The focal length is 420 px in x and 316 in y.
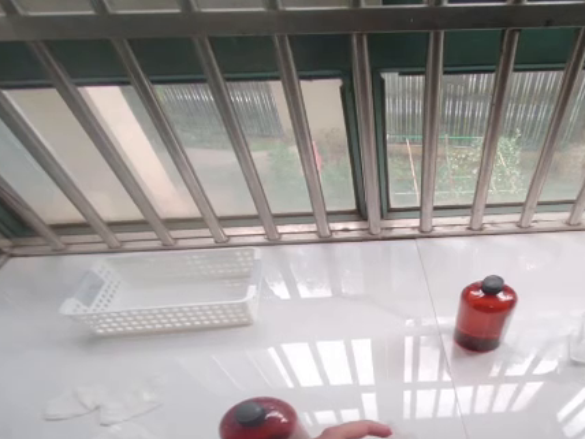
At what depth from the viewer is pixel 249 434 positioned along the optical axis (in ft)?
1.162

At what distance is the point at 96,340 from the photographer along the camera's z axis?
2.277ft

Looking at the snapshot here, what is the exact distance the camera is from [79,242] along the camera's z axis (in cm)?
95.6

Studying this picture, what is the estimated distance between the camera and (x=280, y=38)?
0.667 metres

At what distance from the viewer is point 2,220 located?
3.219 feet

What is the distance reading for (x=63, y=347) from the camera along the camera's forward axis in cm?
69.1

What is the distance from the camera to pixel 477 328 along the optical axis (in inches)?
19.60

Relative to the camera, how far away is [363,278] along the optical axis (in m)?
1.034
